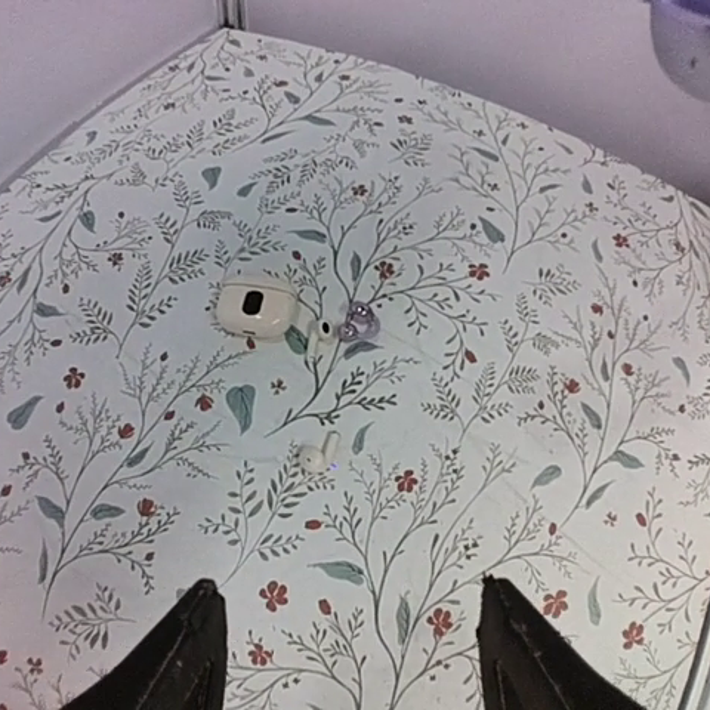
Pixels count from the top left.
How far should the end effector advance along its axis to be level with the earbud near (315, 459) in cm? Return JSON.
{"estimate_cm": 17.4}

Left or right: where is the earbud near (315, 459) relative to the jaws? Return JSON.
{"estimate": "left"}

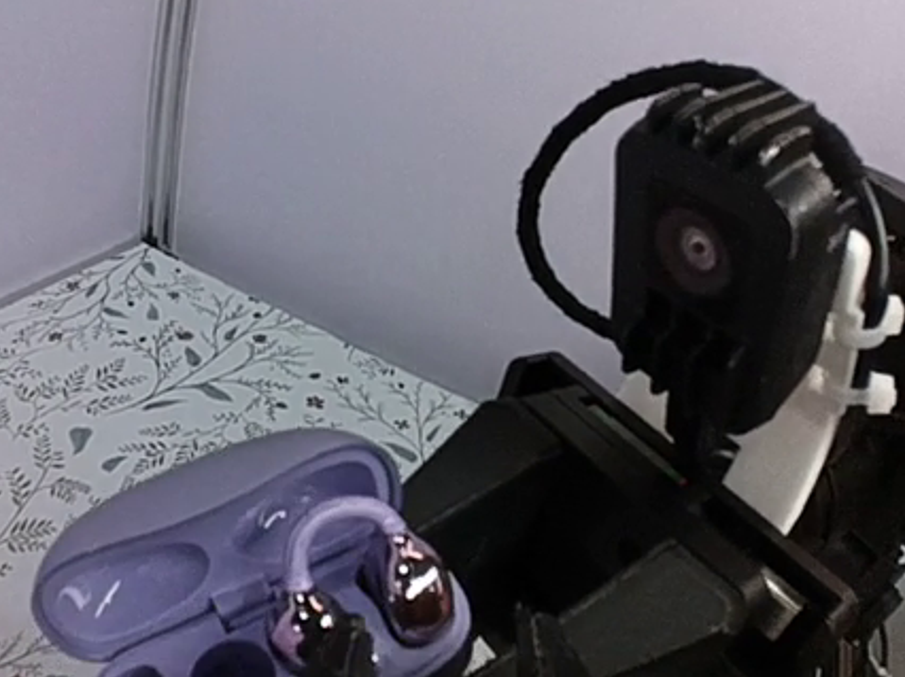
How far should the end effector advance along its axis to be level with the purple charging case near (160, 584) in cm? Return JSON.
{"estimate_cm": 0.6}

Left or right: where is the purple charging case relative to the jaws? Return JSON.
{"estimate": "left"}

